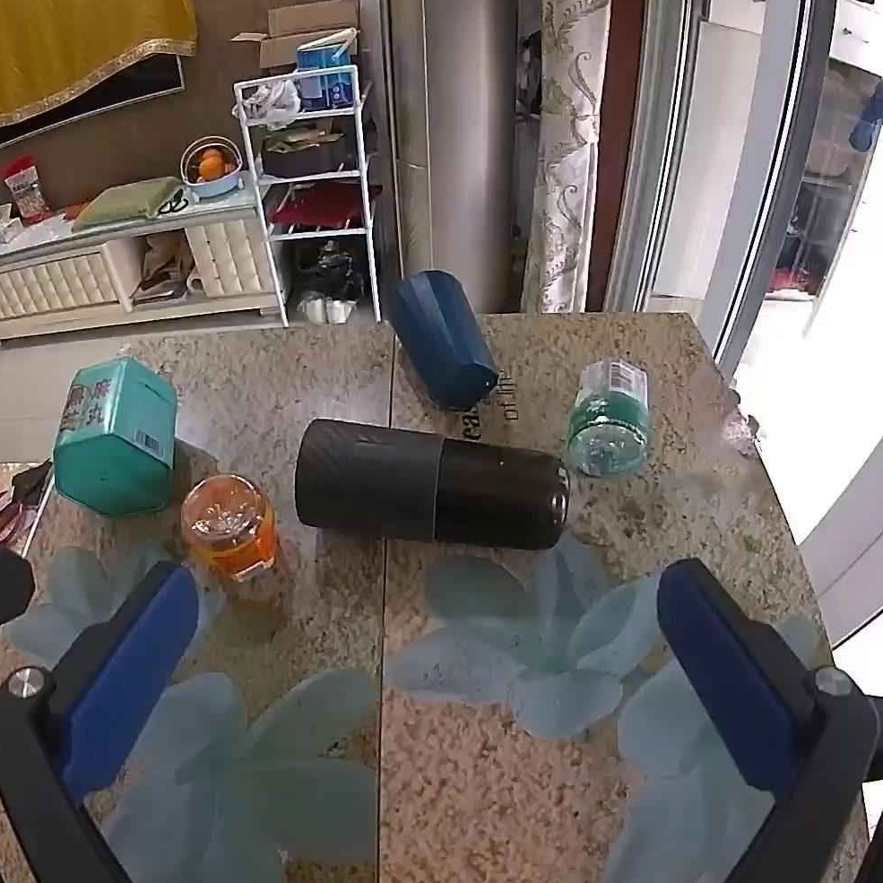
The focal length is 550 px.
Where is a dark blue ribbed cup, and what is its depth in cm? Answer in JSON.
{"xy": [445, 339], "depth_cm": 46.0}
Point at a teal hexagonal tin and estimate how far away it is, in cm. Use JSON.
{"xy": [116, 437], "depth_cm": 35.2}
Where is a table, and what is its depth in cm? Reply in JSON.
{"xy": [515, 783], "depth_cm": 27.1}
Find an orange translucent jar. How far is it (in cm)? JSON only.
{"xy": [230, 527], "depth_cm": 34.1}
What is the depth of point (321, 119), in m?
1.305
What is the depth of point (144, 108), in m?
1.506
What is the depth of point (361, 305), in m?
1.754
